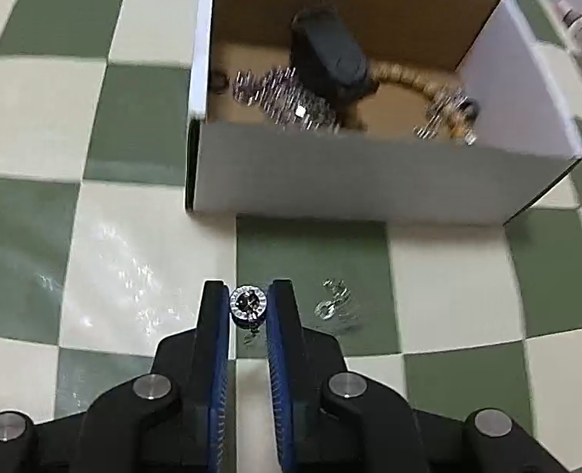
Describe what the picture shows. A black gripper holds a small round sparkly silver piece over a green and white checkered surface, near another small silver piece and an open box of jewelry and other items.
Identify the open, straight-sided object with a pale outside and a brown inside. It is an open box.
For this image, determine the depth of the point at (312, 41). Reply in plain English. Its depth is about 21.4 cm.
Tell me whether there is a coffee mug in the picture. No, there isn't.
